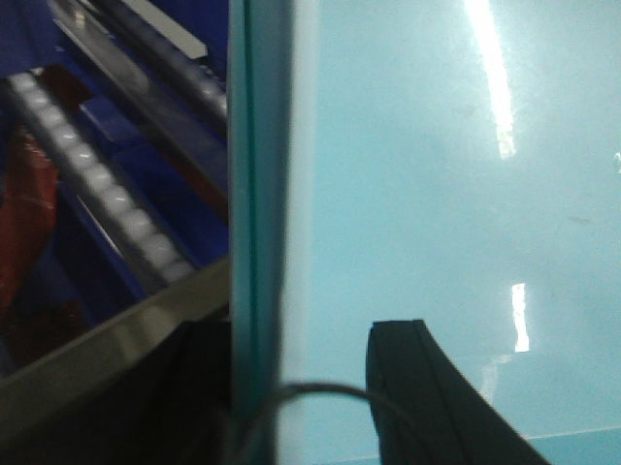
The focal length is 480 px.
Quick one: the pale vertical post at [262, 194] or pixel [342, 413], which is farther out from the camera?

pixel [342, 413]

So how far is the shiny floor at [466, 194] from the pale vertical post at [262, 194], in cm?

10.3 cm

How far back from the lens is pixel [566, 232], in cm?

19.0 cm

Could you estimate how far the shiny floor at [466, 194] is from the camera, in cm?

17.1 cm

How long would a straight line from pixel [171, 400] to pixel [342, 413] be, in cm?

11.7 cm

